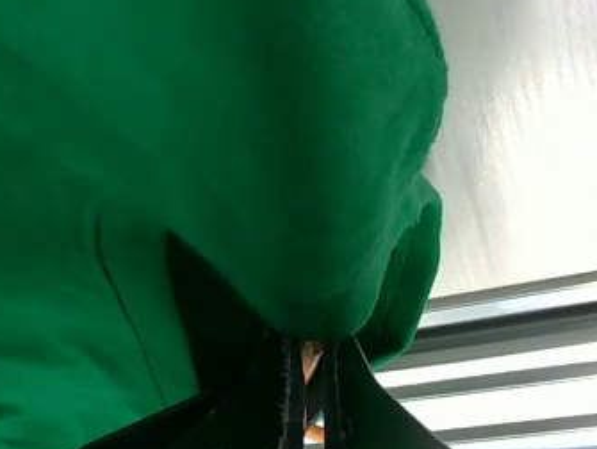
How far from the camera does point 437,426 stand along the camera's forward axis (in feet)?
1.101

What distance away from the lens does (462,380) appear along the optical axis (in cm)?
32.0

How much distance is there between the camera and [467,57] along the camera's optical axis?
0.257 metres

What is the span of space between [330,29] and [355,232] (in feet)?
0.124

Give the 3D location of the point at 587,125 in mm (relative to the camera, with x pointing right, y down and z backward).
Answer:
(108, -37, -258)

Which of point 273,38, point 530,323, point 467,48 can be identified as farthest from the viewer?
point 530,323

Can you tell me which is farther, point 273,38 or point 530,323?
point 530,323

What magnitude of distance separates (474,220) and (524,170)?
2.9 cm

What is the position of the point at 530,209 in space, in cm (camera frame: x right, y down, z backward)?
(9.3, -0.6, -27.7)

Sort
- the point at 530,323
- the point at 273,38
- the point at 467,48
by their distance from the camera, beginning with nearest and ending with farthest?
the point at 273,38 → the point at 467,48 → the point at 530,323

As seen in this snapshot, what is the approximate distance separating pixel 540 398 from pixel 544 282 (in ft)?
0.200

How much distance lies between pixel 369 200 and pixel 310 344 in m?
0.030

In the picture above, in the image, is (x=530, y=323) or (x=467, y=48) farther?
(x=530, y=323)

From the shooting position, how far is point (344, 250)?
13.4 centimetres

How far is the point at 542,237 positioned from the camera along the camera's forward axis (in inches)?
11.07

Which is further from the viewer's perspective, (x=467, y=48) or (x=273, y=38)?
(x=467, y=48)

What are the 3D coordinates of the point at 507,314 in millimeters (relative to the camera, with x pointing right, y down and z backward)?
(92, 40, -303)

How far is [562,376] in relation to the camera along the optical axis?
12.08 inches

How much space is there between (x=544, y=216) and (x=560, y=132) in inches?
1.38

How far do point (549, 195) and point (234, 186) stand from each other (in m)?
0.174

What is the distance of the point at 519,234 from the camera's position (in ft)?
0.928

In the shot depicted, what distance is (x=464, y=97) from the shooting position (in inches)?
10.39

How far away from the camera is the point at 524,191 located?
0.900 feet
